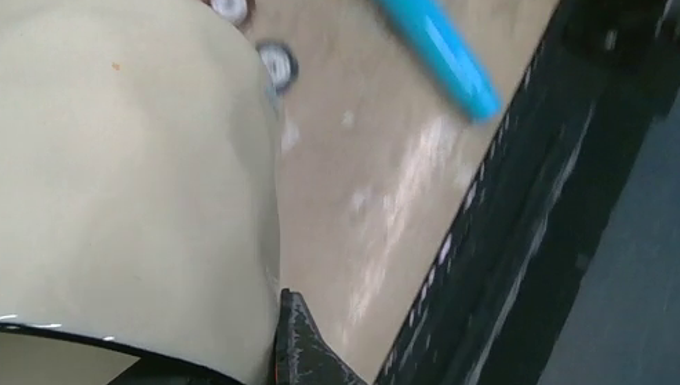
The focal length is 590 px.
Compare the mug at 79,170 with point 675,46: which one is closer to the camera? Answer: the mug at 79,170
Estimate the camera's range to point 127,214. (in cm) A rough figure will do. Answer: 9cm
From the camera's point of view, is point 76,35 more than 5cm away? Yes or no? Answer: yes
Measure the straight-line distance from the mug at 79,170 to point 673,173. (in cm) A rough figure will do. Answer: 53cm
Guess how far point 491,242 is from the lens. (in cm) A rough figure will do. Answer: 46cm
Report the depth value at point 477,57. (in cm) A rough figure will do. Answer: 49cm
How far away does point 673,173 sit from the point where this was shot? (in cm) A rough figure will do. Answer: 51cm
